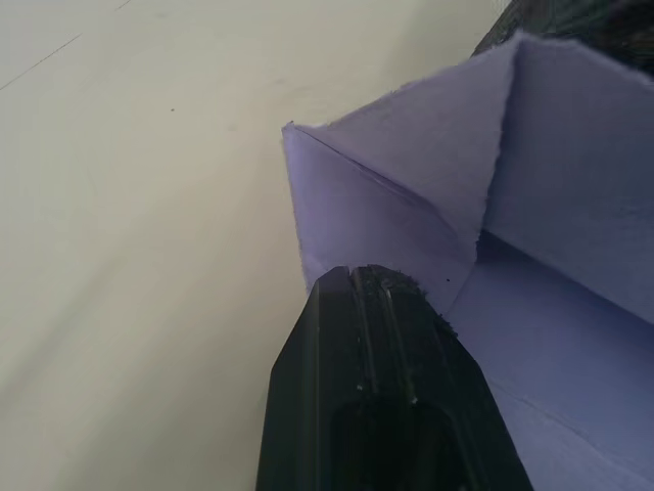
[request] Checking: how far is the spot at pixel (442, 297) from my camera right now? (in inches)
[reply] It's about 3.6 in away.
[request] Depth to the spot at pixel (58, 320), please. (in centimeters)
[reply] Somewhere near 10.8 cm.
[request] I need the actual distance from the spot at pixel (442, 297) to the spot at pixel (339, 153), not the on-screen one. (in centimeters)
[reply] It comes to 4.7 cm.
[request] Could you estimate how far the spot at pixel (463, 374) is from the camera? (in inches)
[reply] Around 2.5 in.
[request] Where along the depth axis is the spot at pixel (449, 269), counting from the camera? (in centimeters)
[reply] Maybe 9.3 cm.
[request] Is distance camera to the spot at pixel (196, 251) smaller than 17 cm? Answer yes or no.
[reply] Yes
